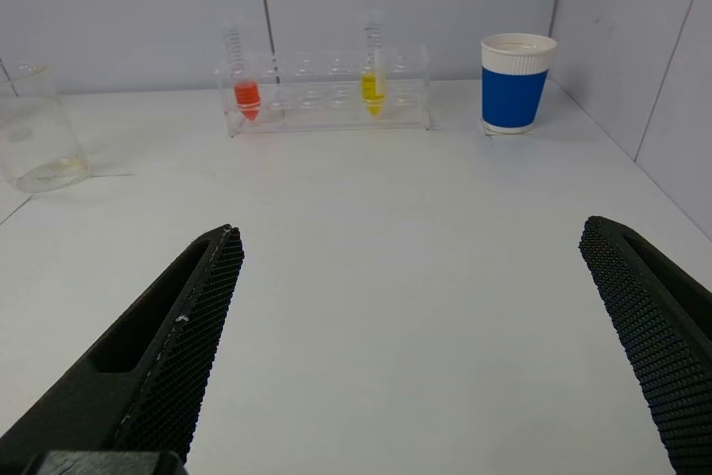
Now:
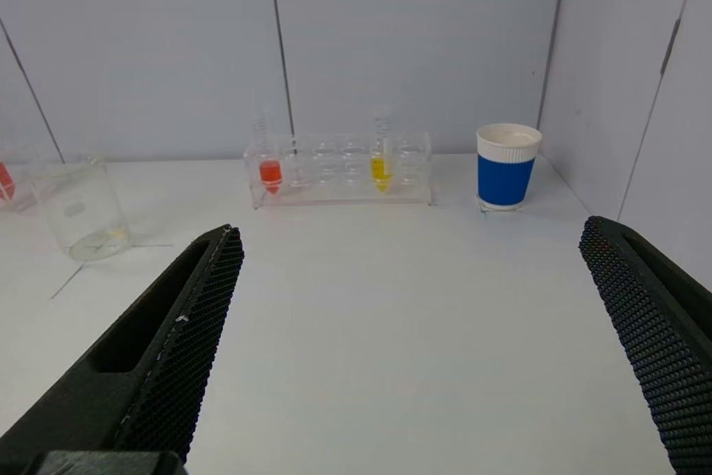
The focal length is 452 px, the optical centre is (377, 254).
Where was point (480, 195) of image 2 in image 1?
[484, 118]
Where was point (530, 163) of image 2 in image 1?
[542, 76]
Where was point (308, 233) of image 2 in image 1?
[291, 160]
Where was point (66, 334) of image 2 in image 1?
[5, 268]
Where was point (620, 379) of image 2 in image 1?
hidden
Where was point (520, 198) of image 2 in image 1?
[530, 120]
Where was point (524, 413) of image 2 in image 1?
[544, 344]
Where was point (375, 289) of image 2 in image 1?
[366, 215]
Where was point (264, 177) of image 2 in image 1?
[240, 100]
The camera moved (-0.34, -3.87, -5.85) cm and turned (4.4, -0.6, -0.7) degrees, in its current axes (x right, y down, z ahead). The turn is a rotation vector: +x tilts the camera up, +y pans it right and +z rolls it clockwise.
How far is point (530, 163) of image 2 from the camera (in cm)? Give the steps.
In image 1: (542, 76)
Lens distortion: small
With the camera's turn undone = (542, 76) rotated by (-4.4, 0.6, 0.7) degrees = (545, 116)
Shift in y = 116 - 163 = -47 px
Pixels from centre = 116 - 254 = -138 px
Depth = (focal length · move down - pixels from centre · move ahead) / shift = (452 · (-3.87) - (-138) · (-5.85)) / (-47) = (-1749.24 - 807.3) / (-47) = -2556.54 / (-47) = 54.4 cm
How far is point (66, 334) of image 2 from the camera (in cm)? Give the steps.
In image 1: (5, 268)
Lens distortion: small
With the camera's turn undone = (5, 268) rotated by (-4.4, 0.6, 0.7) degrees = (11, 298)
Shift in x = 11 - 66 = -55 px
Pixels from centre = 11 - 377 = -366 px
Depth = (focal length · move right - pixels from centre · move ahead) / shift = (452 · (-0.34) - (-366) · (-5.85)) / (-55) = (-153.68 - 2141.1) / (-55) = -2294.78 / (-55) = 41.7 cm
